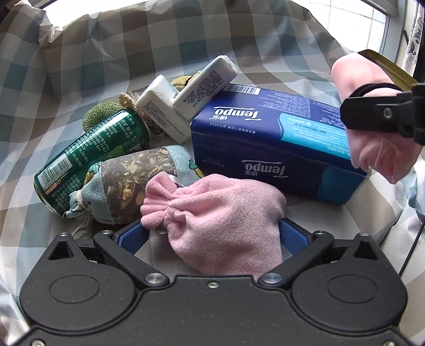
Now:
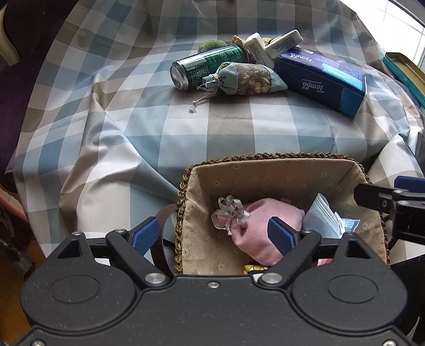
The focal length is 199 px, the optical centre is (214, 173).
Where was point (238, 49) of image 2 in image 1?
[127, 118]
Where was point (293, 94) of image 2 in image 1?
hidden
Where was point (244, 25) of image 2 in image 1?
[163, 58]
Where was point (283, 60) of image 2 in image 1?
[200, 129]
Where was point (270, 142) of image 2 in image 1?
hidden
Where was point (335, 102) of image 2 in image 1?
[310, 189]
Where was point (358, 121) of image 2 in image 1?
[350, 206]
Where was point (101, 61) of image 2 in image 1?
[5, 148]
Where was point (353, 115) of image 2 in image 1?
[343, 201]
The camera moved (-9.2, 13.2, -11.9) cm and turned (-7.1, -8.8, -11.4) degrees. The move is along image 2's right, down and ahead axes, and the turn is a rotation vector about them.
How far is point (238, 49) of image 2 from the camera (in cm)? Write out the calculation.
Match in image 1: (127, 118)
Lens distortion: too large to triangulate
Depth ≈ 31.2 cm
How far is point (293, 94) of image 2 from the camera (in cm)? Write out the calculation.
Match in image 1: hidden, so can't triangulate
Depth ≈ 30.3 cm
